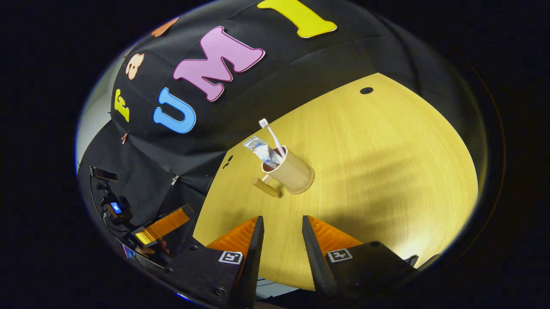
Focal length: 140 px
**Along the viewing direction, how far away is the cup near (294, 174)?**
It's roughly 29.2 centimeters from the lens.

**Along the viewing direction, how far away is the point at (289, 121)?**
It's roughly 59.9 centimeters from the lens.

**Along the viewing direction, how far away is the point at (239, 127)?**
It's roughly 74.9 centimeters from the lens.

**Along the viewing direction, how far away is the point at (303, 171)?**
It's roughly 30.6 centimeters from the lens.

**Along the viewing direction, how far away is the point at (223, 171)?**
It's roughly 79.6 centimeters from the lens.

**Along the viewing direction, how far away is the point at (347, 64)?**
It's roughly 37.2 centimeters from the lens.

